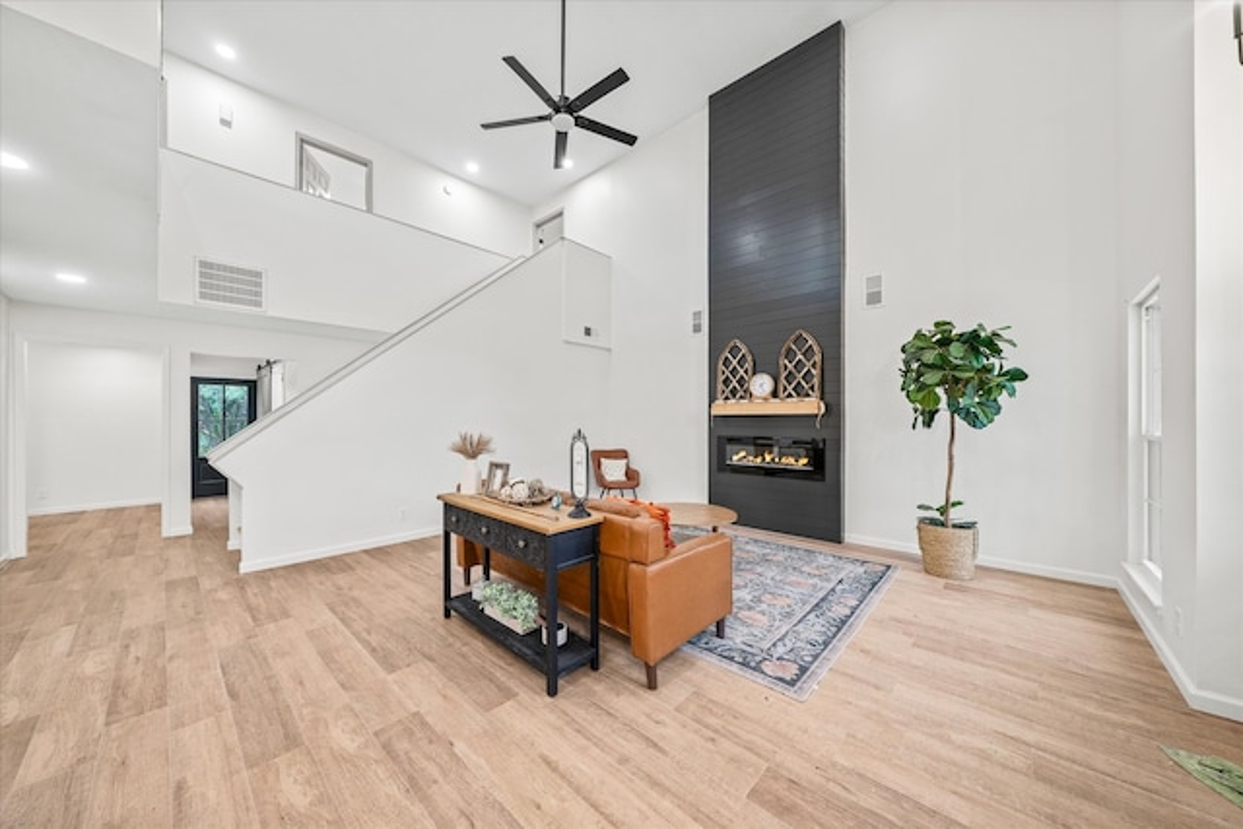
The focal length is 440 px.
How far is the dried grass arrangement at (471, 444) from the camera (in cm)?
300.6
